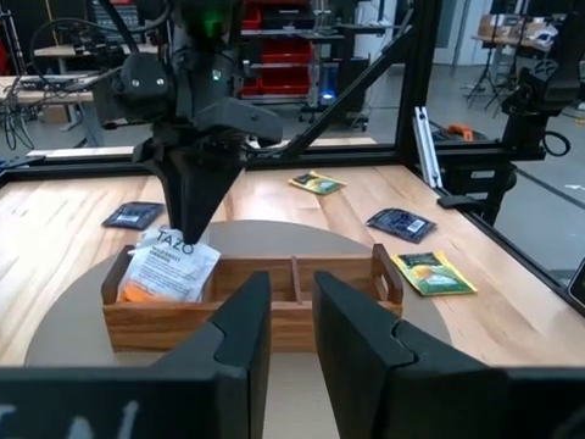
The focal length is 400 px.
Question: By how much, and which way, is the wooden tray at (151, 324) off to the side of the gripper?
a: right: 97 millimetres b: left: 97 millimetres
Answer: b

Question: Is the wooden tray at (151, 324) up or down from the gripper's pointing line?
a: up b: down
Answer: b

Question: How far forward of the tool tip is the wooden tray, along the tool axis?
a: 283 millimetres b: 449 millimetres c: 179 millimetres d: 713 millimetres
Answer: c

